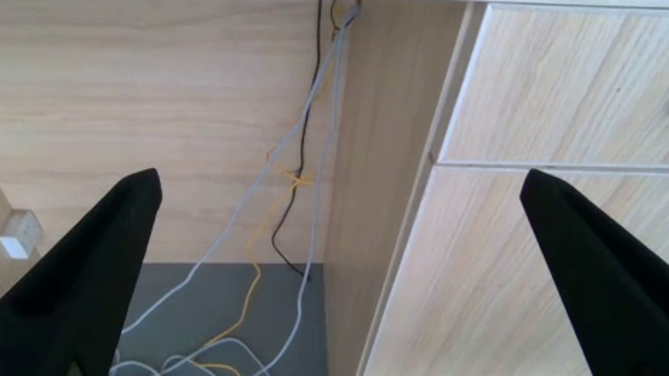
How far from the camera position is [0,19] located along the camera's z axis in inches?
30.13

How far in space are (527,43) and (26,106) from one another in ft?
2.980

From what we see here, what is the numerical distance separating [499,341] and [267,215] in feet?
2.140

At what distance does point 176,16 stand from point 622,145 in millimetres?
674

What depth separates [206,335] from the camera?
110.3 cm

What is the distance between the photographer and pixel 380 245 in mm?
523

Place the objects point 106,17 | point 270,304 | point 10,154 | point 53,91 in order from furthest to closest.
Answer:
point 270,304 → point 10,154 → point 53,91 → point 106,17

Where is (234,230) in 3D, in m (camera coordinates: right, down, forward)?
(-0.239, 0.105, 1.155)

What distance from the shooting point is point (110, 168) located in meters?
0.998

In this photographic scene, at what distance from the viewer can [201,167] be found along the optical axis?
3.314ft

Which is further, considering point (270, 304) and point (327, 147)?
point (270, 304)

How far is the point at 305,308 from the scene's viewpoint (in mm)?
1162

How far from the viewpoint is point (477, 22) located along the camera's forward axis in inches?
11.32

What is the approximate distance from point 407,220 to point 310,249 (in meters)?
0.823

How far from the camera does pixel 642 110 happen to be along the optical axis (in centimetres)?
34.3

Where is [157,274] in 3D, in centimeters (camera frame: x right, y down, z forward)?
(-44.9, 22.3, 120.3)

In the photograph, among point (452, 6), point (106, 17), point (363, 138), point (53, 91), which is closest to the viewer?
point (452, 6)

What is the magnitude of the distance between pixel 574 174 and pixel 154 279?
106.1cm

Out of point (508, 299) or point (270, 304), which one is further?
point (270, 304)

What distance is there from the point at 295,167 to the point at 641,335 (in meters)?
0.945

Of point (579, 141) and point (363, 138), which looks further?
point (363, 138)

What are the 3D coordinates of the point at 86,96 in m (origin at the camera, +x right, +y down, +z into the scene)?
(-0.456, -0.169, 0.874)

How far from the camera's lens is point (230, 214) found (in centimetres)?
111.7
